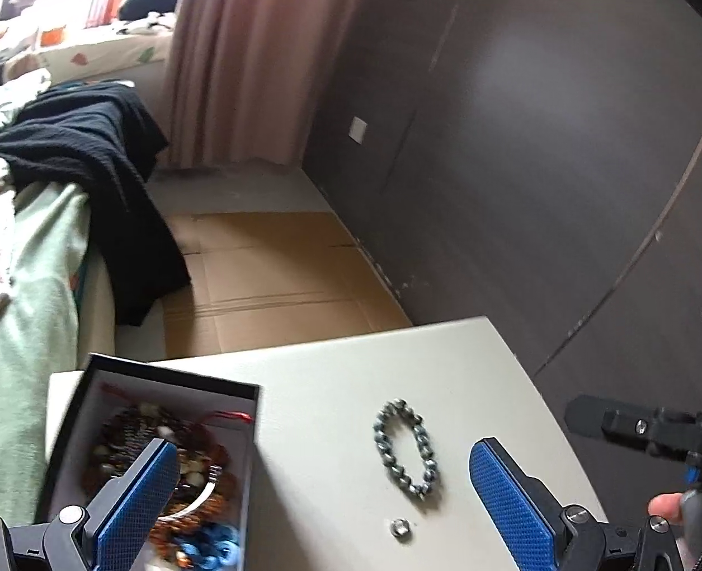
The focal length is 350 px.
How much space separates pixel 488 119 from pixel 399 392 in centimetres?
74.3

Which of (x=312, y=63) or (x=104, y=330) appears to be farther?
(x=312, y=63)

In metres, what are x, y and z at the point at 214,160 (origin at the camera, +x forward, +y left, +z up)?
(1.377, 0.586, 0.572)

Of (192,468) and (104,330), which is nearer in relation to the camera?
(192,468)

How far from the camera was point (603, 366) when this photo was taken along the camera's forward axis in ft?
1.712

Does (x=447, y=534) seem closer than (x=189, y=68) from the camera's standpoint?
Yes

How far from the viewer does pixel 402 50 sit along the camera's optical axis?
0.949m

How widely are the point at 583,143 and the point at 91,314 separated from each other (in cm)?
93.1

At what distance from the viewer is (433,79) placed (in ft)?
2.828

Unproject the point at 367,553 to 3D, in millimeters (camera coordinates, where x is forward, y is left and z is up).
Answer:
(167, -14, -165)

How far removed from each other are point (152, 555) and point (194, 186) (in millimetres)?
1416

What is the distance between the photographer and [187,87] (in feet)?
3.493

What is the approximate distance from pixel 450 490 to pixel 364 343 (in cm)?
14.4

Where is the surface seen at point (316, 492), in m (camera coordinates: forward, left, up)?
(0.190, 0.021, -0.131)

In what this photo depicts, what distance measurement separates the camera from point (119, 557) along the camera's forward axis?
4.7cm

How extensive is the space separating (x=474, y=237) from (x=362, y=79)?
791 mm

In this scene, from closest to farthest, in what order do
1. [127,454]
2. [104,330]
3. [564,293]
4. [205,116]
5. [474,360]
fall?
[127,454] < [474,360] < [104,330] < [564,293] < [205,116]

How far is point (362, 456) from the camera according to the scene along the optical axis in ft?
0.722

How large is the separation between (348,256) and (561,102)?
845mm

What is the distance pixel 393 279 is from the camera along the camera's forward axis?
3.625 feet

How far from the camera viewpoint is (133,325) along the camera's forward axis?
720mm

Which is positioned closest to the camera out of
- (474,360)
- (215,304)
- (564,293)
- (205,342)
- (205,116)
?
(474,360)

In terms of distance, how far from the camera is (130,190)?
1.765 feet
